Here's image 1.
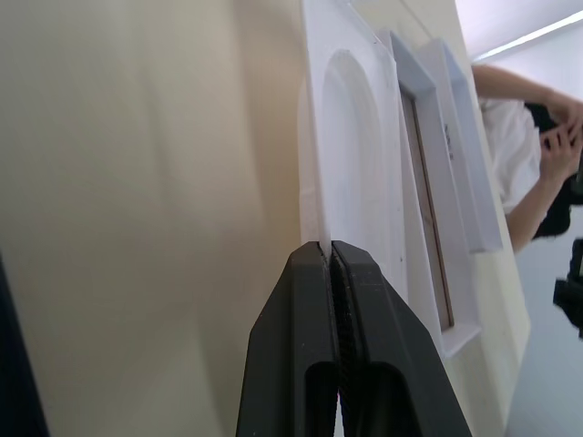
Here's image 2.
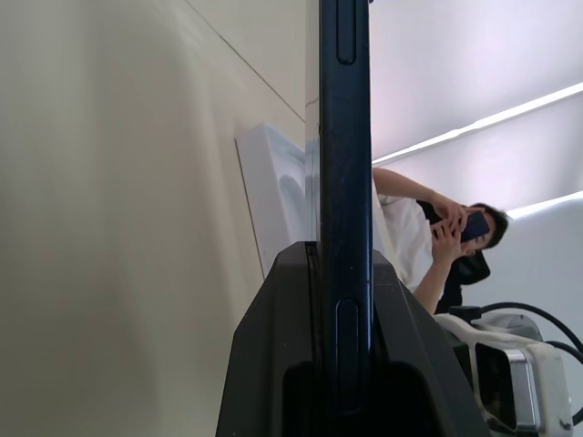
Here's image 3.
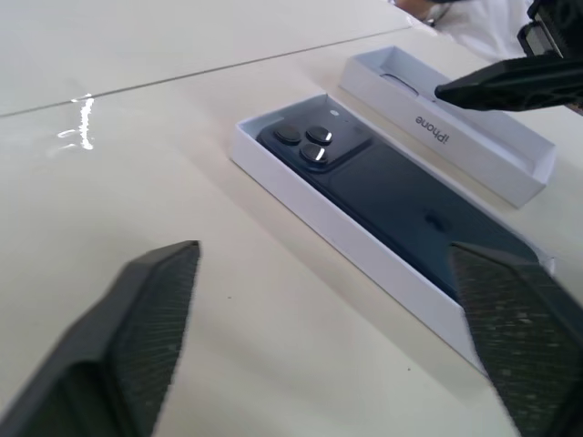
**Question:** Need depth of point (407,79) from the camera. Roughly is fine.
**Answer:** Roughly 36 centimeters from the viewpoint.

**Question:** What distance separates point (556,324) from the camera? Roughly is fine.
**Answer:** Its depth is about 6 centimeters.

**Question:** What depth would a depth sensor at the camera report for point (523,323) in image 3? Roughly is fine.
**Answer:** Somewhere near 7 centimeters.

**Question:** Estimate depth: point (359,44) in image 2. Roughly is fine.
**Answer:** Depth: 7 centimeters.

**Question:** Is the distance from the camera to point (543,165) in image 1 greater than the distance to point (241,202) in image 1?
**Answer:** yes

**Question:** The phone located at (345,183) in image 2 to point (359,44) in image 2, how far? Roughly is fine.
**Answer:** It's about 3 centimeters.

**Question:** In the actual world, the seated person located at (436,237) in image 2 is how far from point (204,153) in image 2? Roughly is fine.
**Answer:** That's roughly 91 centimeters.

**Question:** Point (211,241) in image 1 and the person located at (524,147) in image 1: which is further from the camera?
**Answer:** Looks like the person located at (524,147) in image 1.

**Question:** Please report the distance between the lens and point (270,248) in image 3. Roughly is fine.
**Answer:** That's 17 centimeters.

